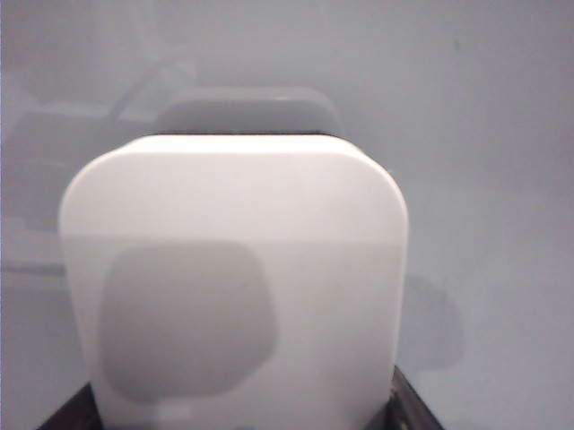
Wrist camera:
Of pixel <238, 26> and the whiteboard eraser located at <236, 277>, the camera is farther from pixel <238, 26>.
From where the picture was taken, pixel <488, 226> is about 4.7 inches away.
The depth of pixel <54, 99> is 3.9 inches.
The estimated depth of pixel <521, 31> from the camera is 3.9 inches.
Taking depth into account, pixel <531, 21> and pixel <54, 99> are 4.6 inches apart.
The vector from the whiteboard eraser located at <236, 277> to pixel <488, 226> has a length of 3.2 inches.
